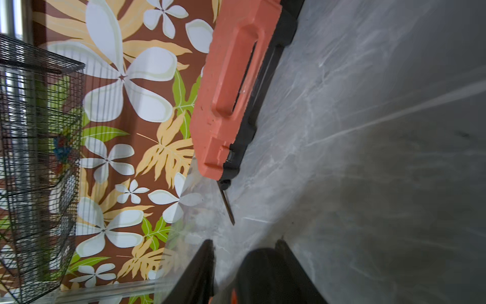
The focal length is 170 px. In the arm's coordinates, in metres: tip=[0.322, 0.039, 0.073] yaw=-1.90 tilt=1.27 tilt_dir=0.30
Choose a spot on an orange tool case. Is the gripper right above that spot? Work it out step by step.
Orange tool case: at (255, 27)
Where the gripper would land: (323, 246)
Offset right in the image: about 0.000 m
Offset up in the image: about 0.193 m
Image right, in the arm's axes = (cos(yaw), sin(yaw)) = (cos(-1.90), sin(-1.90)) = (-0.323, -0.946)
Image up, in the arm's axes = (-sin(yaw), cos(yaw)) = (0.946, -0.323)
Move = offset right * image right + offset up * image up = 0.000 * (-0.323, -0.946) + 0.193 * (0.946, -0.323) = (0.183, -0.062) m
Target = tip + move = (0.322, 0.039) + (0.183, -0.062) = (0.505, -0.023) m
Length of the move = sqrt(0.183^2 + (-0.062)^2) = 0.193 m
Lined up (within 0.02 m)? 0.193 >= 0.02, so no
